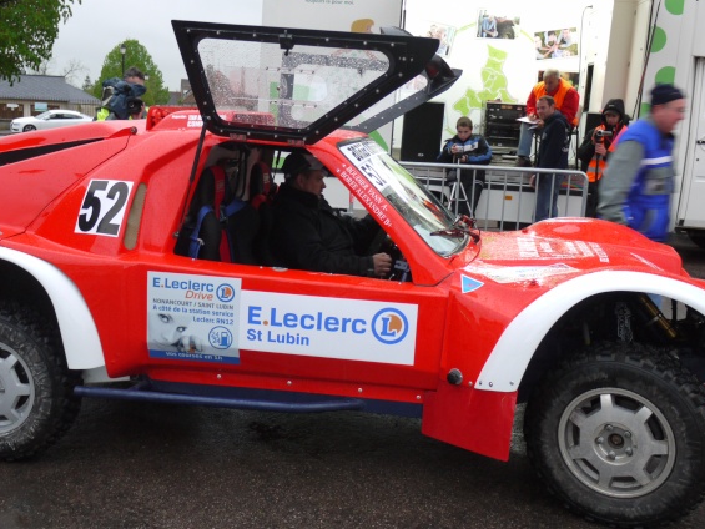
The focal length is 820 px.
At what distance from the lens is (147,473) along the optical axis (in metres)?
4.11

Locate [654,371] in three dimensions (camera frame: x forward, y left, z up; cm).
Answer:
(359, -131, -46)

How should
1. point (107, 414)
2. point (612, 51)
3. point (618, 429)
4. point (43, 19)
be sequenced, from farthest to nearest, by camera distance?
point (43, 19) > point (612, 51) > point (107, 414) > point (618, 429)

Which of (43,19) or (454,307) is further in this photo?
(43,19)

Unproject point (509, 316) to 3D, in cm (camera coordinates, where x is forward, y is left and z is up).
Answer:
(362, -69, -23)

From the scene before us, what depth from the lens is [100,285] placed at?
3.92 meters

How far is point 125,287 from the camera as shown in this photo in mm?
3899

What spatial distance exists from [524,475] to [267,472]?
4.34ft

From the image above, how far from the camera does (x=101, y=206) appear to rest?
4.00m

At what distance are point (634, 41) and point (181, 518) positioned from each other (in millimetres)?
9646

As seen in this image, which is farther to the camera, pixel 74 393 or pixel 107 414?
pixel 107 414

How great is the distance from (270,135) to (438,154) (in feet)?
25.2

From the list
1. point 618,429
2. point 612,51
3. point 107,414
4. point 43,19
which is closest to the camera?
point 618,429

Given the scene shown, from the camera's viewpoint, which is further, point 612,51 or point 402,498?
point 612,51

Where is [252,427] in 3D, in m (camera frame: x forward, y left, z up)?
(4.78, 0.58, -0.95)

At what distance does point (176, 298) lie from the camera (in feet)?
12.7

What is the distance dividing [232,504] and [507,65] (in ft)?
34.1

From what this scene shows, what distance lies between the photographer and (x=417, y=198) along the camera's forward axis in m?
4.48

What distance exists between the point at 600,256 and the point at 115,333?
2395mm

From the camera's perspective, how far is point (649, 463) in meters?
3.64

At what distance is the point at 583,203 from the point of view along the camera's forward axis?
27.5 ft

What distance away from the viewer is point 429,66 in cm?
474

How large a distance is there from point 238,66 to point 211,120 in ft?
0.91
